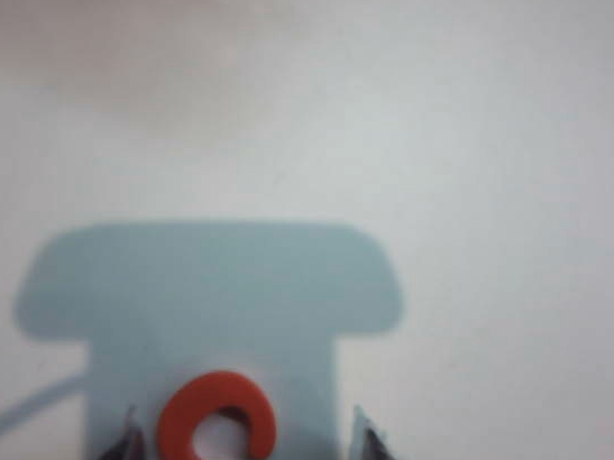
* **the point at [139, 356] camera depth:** 109 mm
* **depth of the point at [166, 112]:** 122 mm
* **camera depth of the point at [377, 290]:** 117 mm
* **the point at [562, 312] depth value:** 120 mm
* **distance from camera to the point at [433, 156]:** 126 mm
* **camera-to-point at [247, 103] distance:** 124 mm
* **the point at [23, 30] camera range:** 123 mm
